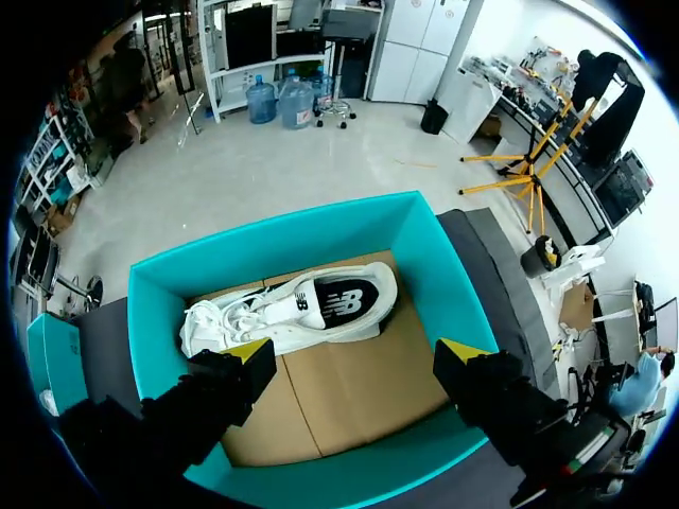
<question>how far away is the point at 385,304 from the camera in this shot
[inches] Number only.</question>
<answer>8.9</answer>
<question>Say which is more distant from the camera: the point at 527,248 or the point at 517,274.</question>
<answer>point at 527,248</answer>
<question>Report the depth difference of the point at 326,138 with respect to the point at 255,281. [inches] Number only.</question>
<answer>52.8</answer>
<question>For this image, determine the depth of the point at 242,178. [inches] Number only.</question>
<answer>53.6</answer>
<question>Give the depth of the point at 410,365 relative to the camera. [inches] Number only.</question>
<answer>11.6</answer>
